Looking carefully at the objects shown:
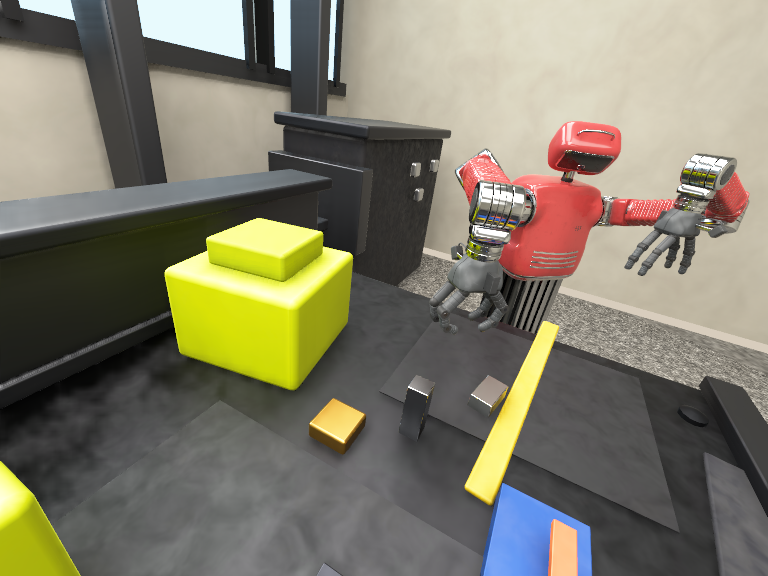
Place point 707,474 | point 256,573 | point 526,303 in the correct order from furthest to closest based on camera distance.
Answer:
1. point 526,303
2. point 707,474
3. point 256,573

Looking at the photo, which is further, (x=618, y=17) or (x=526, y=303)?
(x=618, y=17)

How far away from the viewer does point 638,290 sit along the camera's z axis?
3274mm

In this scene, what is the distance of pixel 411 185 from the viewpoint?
2.660 meters

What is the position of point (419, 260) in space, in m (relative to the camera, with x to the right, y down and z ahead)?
(0.361, -0.280, 3.466)

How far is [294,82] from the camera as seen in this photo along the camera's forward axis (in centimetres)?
285.0

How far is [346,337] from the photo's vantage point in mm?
914

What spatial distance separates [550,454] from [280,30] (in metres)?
3.257

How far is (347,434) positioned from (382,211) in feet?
6.256

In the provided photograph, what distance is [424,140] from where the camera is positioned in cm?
262.4

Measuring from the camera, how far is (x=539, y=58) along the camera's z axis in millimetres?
2981

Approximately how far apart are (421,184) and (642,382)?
227.7 cm

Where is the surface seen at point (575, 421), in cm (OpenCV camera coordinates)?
(41.2, 28.7, 73.3)

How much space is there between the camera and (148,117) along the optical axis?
1.747 m

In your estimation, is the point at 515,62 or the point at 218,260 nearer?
the point at 218,260

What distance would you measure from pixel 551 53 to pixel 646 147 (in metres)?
1.136

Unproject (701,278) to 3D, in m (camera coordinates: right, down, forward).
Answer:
(2.813, -0.084, 3.020)

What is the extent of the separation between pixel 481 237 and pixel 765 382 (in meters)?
3.320

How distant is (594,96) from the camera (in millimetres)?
2905

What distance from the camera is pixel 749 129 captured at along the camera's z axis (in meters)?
2.565

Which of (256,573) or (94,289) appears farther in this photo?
(94,289)

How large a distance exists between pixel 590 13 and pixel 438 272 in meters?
2.441

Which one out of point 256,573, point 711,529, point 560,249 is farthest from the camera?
point 560,249
